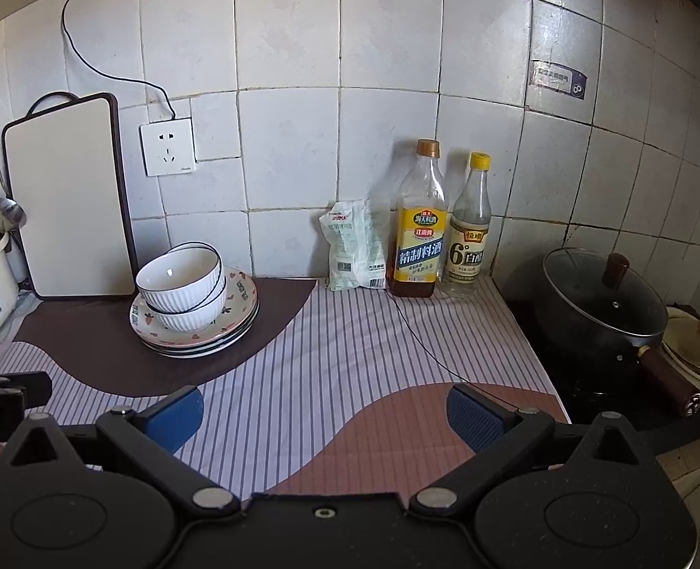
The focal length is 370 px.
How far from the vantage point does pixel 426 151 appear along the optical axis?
0.523 m

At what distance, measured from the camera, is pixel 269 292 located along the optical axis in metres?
0.631

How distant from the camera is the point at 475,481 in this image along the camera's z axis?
60mm

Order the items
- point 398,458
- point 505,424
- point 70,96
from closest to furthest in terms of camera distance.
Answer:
point 505,424
point 398,458
point 70,96

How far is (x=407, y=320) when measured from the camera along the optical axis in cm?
58.8

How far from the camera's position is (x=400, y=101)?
521 mm

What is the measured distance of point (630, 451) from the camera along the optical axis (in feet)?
0.205

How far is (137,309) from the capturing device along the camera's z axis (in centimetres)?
50.7

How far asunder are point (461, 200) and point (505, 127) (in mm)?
149

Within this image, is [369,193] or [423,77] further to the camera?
[369,193]

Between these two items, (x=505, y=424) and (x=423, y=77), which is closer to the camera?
(x=505, y=424)

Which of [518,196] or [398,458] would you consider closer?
[398,458]

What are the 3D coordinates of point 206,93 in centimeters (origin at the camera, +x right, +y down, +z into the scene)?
(-21.0, -29.2, 48.9)

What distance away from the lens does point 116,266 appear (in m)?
0.567

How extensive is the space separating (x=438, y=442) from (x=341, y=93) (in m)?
0.490

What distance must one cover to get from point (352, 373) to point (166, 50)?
54.9 cm

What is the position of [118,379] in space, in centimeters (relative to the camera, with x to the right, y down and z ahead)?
(-31.7, 12.7, 43.8)

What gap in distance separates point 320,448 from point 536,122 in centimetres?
59.1

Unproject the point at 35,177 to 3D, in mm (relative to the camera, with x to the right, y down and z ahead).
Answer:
(-548, -202, 475)

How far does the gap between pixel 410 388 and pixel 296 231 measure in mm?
323

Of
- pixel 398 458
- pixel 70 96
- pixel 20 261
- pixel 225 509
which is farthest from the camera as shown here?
pixel 20 261

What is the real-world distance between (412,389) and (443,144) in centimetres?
37.5

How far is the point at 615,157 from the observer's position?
1.869 feet
